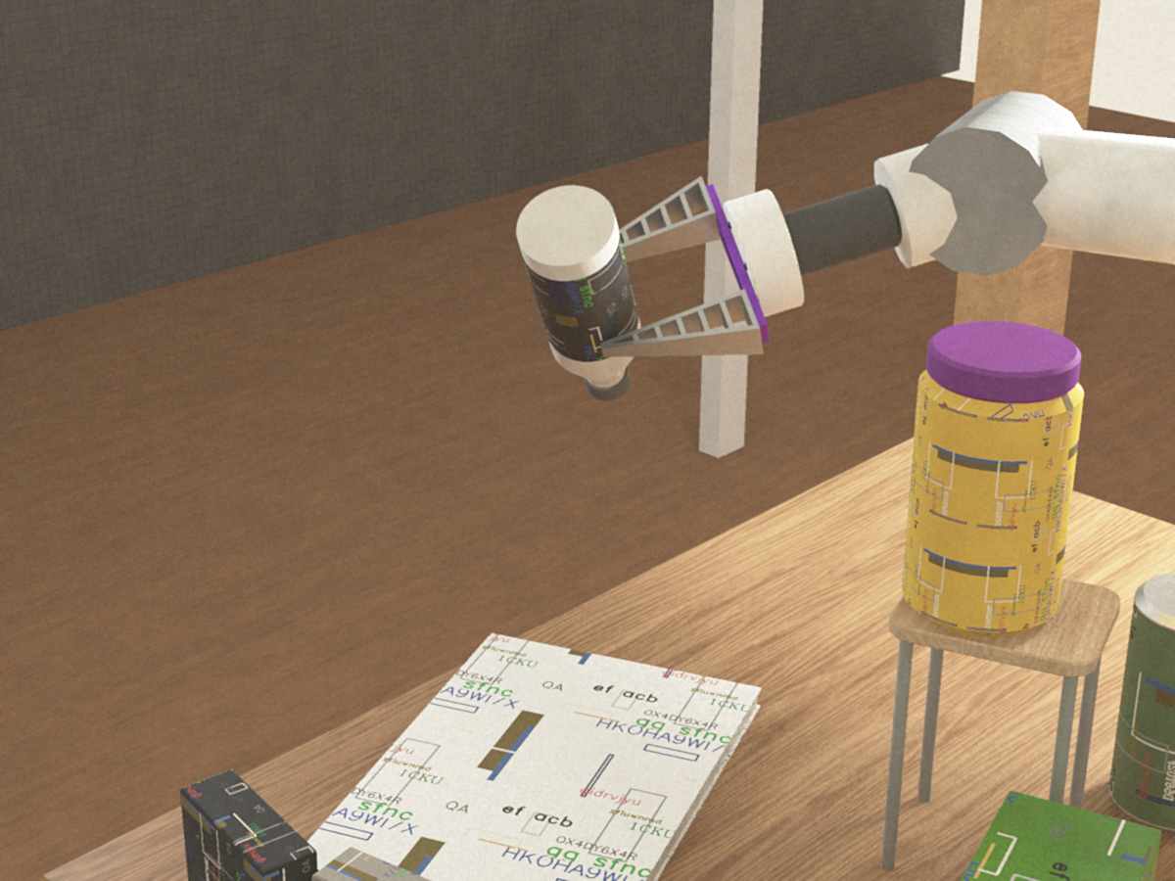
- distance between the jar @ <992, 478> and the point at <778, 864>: 0.24 m.
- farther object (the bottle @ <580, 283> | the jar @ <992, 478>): The bottle.
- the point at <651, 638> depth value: 1.20 m.
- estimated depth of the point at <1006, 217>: 1.21 m.
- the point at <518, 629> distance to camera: 2.91 m.
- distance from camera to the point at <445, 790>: 1.03 m.
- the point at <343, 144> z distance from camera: 4.50 m.
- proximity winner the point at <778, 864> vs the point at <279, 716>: The point at <778, 864>.
